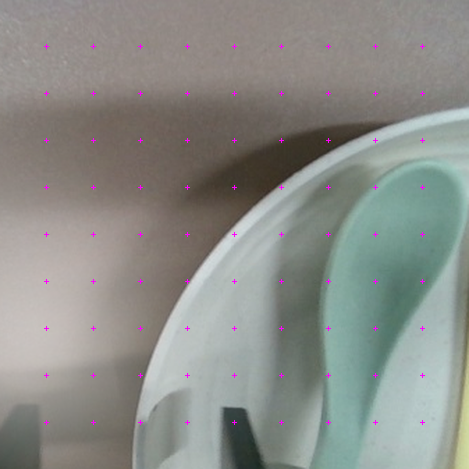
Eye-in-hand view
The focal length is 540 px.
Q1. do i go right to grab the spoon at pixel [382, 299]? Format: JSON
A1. {"result": true}

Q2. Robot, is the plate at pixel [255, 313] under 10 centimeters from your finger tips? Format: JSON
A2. {"result": true}

